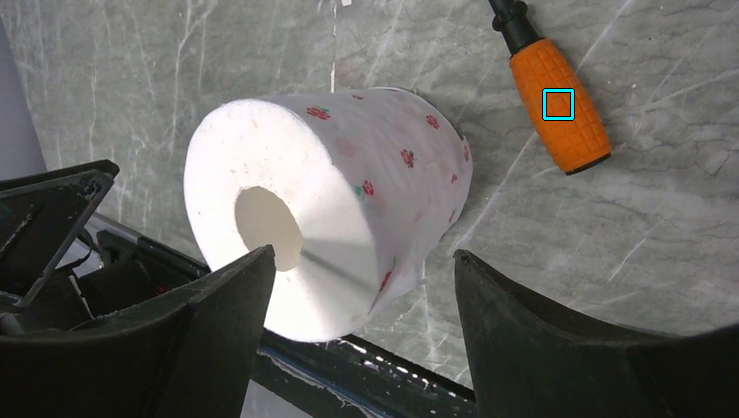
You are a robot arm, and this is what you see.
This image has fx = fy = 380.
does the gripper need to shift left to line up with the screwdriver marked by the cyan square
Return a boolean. false
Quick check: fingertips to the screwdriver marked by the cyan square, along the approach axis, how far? 6.5cm
